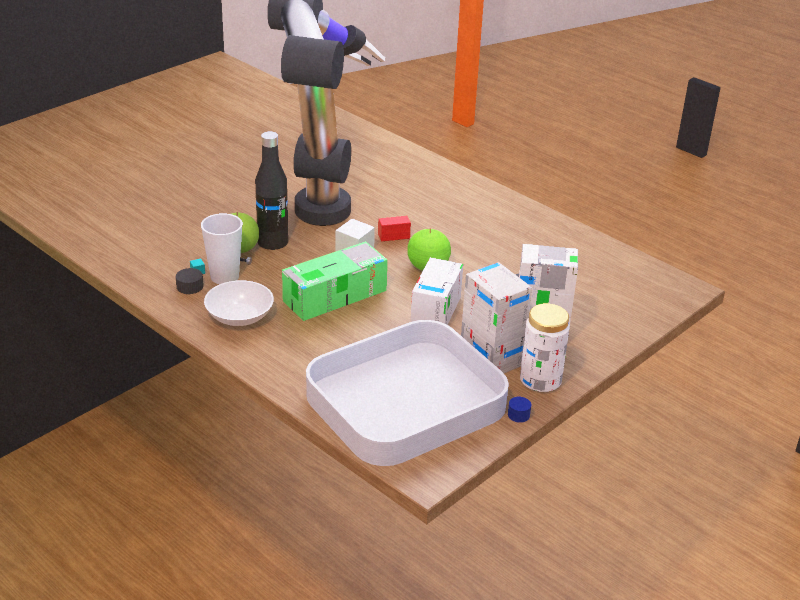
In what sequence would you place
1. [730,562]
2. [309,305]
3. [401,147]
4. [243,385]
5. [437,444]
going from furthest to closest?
[730,562] → [401,147] → [309,305] → [243,385] → [437,444]

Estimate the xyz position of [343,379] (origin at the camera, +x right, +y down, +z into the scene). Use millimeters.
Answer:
(-94, 132, 1978)

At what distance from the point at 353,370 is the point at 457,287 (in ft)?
0.880

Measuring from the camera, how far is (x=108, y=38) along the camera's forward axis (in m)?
2.789

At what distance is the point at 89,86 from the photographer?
2.807 metres

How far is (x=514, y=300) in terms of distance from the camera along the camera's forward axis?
192.7cm

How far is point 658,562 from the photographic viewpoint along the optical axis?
288.3 centimetres

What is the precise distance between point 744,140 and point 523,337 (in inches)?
120.55

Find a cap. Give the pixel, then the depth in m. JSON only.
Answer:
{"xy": [519, 409], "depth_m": 1.897}

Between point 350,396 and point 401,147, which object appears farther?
point 401,147

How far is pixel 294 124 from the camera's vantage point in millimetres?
2735

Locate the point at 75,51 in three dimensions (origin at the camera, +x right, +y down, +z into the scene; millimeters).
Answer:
(-746, -571, 2737)

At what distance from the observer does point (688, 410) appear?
335.6cm

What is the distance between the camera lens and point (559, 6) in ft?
18.099

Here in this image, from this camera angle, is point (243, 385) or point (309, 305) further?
point (309, 305)

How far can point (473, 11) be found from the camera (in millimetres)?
4469

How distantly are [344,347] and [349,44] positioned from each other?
0.863 metres

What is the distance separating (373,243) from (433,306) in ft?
0.905

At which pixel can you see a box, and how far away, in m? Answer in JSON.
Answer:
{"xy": [496, 315], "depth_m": 1.923}
